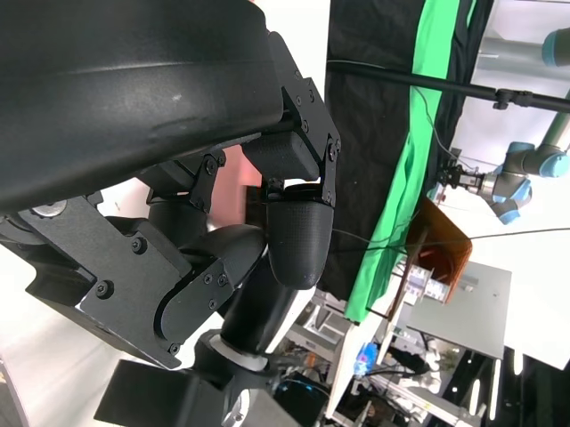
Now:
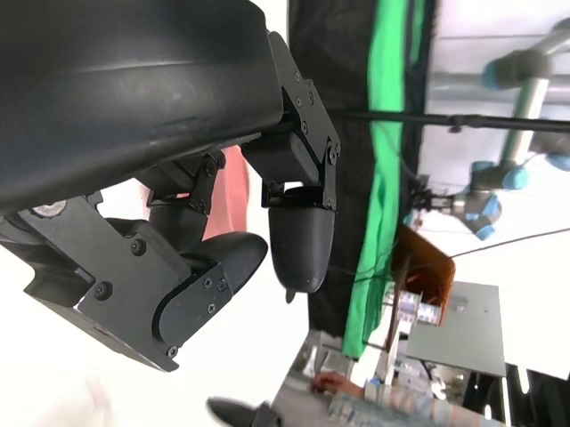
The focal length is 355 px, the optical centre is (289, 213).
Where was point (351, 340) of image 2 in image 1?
[355, 304]
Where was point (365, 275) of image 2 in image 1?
[379, 244]
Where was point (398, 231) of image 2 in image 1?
[419, 204]
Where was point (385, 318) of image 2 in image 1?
[392, 287]
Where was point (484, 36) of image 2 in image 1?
[553, 0]
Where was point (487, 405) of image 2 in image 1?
[477, 379]
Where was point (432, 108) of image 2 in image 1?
[478, 78]
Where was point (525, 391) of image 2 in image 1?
[517, 373]
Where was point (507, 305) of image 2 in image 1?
[517, 291]
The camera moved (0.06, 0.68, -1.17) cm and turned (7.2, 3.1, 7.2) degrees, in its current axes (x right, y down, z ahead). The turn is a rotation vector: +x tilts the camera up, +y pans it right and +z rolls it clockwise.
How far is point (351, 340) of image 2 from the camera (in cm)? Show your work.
Same point in image 1: (355, 304)
Lens distortion: small
With the camera's turn undone = (355, 304) rotated by (-7.2, -3.1, -7.2) degrees = (352, 344)
Disparity in y = 344 - 340 = 4 px, too small to triangulate
Estimated depth ≈ 101.3 cm
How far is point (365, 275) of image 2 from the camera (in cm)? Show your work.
Same point in image 1: (379, 244)
Lens distortion: small
With the camera's turn undone = (379, 244) rotated by (-7.2, -3.1, -7.2) degrees = (366, 278)
Disparity in y = 278 - 275 = 3 px, too small to triangulate
Estimated depth ≈ 94.9 cm
